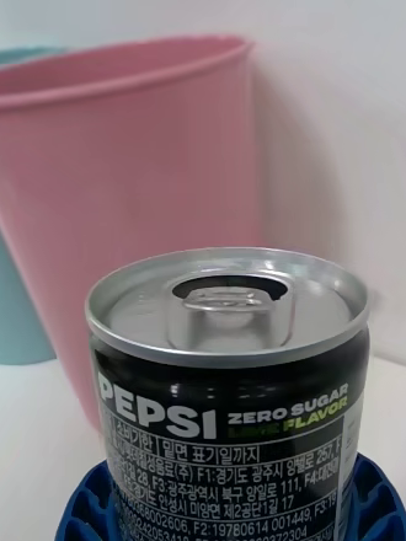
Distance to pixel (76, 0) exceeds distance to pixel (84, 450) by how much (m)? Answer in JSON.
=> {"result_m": 0.052}
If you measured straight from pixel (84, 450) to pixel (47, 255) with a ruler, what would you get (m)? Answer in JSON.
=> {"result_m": 0.144}
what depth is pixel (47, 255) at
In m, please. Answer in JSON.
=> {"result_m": 0.248}
